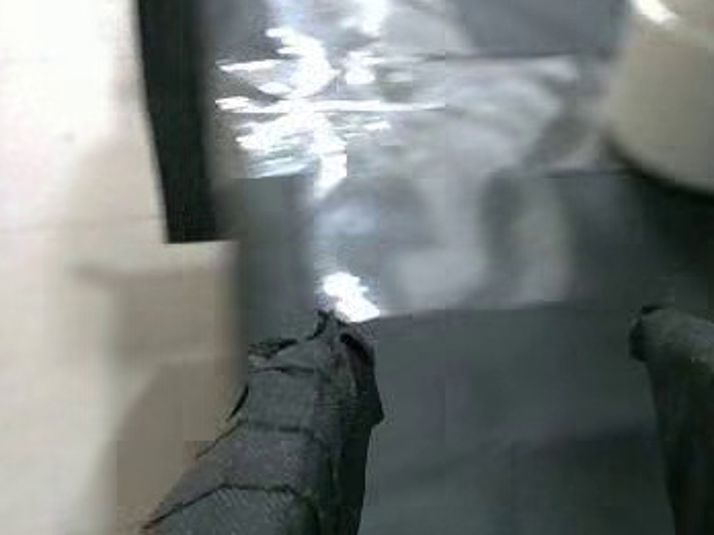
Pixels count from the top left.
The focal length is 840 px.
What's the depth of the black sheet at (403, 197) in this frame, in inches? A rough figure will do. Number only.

7

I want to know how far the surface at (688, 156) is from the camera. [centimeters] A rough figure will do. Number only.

18

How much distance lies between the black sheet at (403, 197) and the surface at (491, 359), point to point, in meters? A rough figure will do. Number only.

0.05

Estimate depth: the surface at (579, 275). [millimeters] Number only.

158

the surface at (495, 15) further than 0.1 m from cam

yes

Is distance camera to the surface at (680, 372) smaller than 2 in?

no

